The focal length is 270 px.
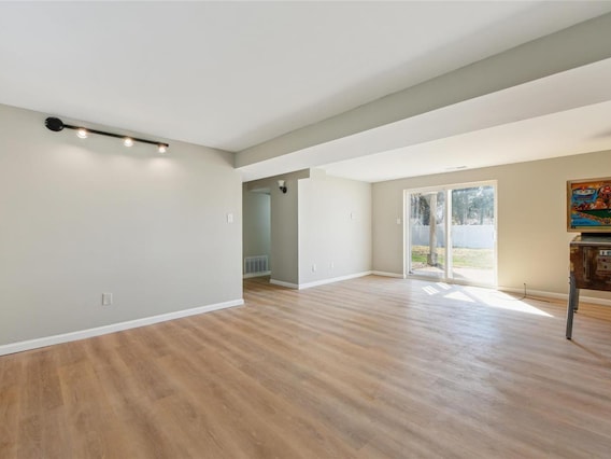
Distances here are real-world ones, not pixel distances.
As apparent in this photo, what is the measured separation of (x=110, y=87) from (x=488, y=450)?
3.75 metres

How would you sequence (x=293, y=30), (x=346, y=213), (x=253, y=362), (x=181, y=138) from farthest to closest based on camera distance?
1. (x=346, y=213)
2. (x=181, y=138)
3. (x=253, y=362)
4. (x=293, y=30)

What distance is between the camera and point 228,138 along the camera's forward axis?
12.0 feet

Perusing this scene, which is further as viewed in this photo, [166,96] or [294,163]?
[294,163]

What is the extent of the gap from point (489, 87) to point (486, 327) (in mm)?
2756

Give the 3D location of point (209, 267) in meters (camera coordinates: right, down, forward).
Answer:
(-1.48, 0.58, 4.02)

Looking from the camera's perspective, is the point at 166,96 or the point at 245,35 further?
the point at 166,96

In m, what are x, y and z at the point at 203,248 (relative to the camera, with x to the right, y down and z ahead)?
(-1.54, 0.28, 3.96)

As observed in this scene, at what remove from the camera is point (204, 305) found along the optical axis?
3.94 m

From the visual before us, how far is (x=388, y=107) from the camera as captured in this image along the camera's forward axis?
253 cm

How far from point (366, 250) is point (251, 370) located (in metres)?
5.28

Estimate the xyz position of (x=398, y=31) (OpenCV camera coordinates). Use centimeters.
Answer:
(58, -125, 173)

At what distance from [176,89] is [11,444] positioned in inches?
107

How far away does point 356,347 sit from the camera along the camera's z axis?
109 inches

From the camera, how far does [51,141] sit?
2763 mm

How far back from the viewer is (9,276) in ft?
8.26

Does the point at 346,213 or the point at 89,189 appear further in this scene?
the point at 346,213

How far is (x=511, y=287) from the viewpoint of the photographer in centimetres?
528

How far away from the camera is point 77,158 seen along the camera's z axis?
2.91 metres

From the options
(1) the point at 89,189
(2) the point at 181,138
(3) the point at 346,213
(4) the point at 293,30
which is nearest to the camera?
(4) the point at 293,30

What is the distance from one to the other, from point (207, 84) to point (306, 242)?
372 cm

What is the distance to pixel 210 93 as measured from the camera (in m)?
2.42

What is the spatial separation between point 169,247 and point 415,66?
3453 millimetres
